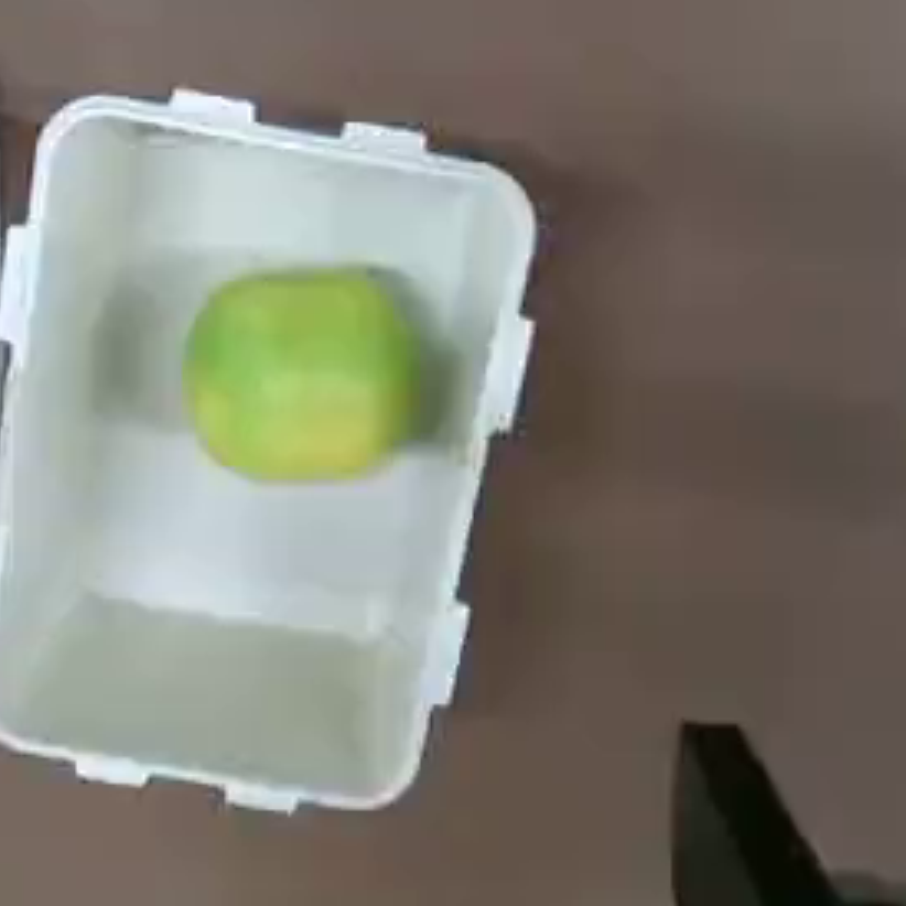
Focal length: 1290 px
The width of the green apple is 7.4 centimetres.
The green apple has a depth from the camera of 39.9 centimetres.
